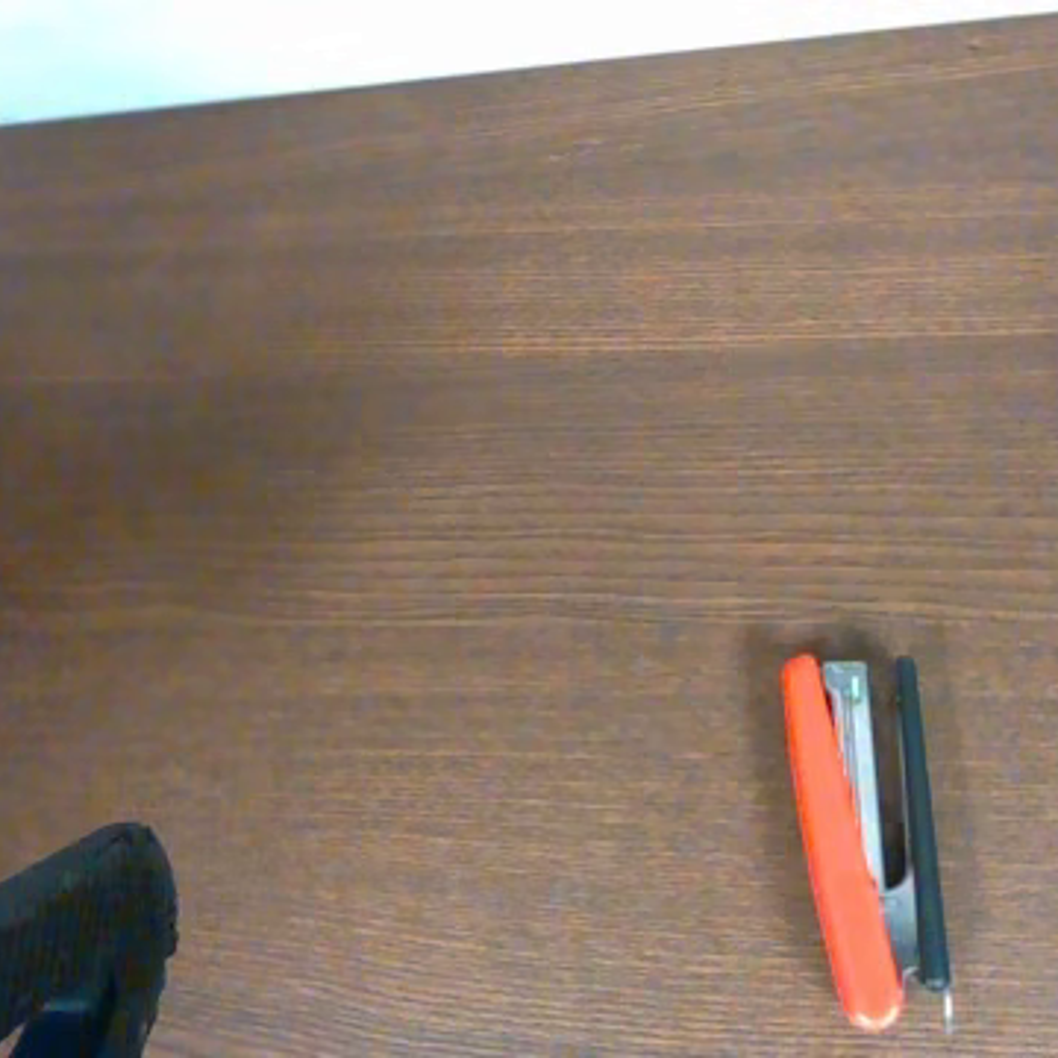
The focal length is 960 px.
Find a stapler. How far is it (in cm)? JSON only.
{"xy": [883, 921], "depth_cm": 26.3}
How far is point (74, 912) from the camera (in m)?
0.08
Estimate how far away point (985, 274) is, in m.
0.35
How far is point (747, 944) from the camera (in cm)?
28.4
